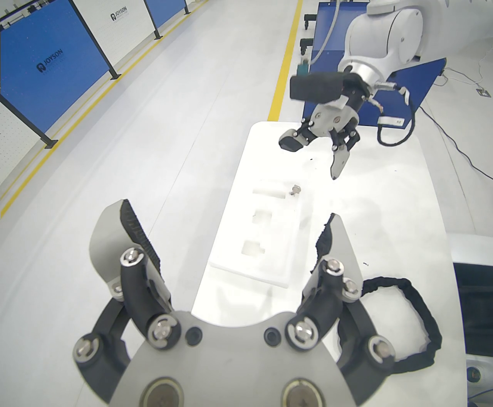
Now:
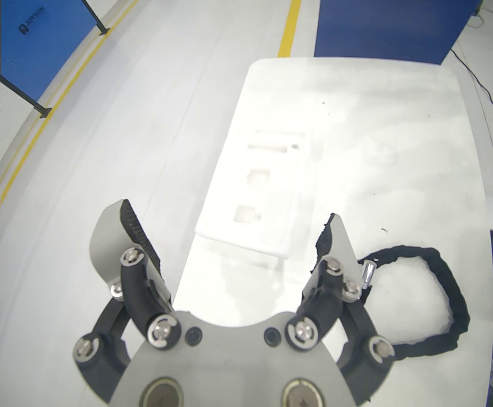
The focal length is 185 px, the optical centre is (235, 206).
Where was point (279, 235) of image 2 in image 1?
[281, 267]
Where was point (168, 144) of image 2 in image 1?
[171, 180]
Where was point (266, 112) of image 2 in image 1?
[267, 163]
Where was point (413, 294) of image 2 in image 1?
[393, 318]
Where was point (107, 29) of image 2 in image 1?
[118, 75]
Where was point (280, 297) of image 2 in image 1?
hidden
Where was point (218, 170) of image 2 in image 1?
[229, 211]
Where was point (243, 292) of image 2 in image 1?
[250, 318]
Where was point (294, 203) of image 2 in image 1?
[293, 240]
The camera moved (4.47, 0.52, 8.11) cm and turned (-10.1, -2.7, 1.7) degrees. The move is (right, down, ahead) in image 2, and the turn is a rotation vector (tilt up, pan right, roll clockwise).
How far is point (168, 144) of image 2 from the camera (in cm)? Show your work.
In image 1: (171, 180)
Lens distortion: small
With the camera's turn undone = (171, 180) rotated by (10.1, 2.7, -1.7) degrees = (177, 148)
Shift in x = 177 - 168 = 9 px, too small to triangulate
Depth ≈ 136.1 cm
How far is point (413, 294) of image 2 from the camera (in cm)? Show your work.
In image 1: (393, 318)
Lens distortion: too large to triangulate
Depth ≈ 30.7 cm
